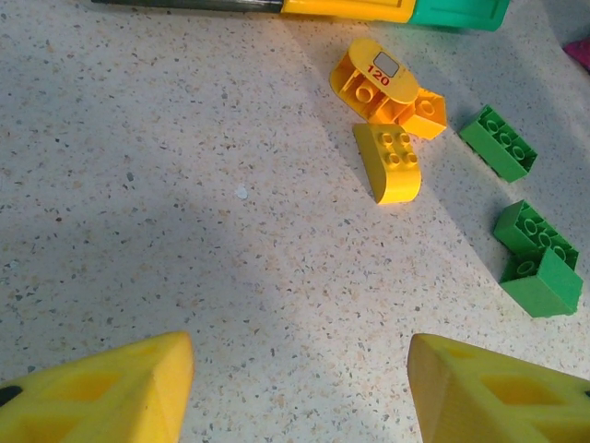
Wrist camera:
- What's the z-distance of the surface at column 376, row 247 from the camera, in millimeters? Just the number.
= 244
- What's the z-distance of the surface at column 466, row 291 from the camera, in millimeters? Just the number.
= 259
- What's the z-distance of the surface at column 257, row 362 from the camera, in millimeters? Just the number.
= 190
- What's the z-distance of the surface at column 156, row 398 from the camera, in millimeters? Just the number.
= 72
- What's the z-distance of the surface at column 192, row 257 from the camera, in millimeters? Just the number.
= 197
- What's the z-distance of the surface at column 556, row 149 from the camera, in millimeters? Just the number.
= 370
